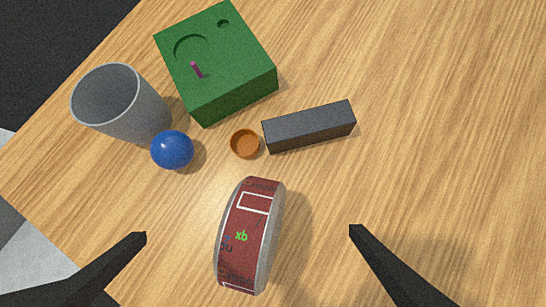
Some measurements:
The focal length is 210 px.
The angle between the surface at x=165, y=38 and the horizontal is 0°.
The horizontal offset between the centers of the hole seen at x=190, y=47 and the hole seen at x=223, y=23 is 5 centimeters.
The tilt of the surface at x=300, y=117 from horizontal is 0°.
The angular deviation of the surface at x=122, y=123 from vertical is 0°.
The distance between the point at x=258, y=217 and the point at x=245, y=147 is 12 centimeters.
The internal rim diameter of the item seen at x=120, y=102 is 7 centimeters.
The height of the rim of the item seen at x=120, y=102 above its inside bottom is 6 centimeters.
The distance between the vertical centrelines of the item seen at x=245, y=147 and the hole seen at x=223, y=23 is 14 centimeters.
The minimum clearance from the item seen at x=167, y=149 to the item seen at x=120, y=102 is 1 centimeter.
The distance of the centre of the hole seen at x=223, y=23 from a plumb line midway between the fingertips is 23 centimeters.
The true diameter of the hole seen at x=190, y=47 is 4 centimeters.
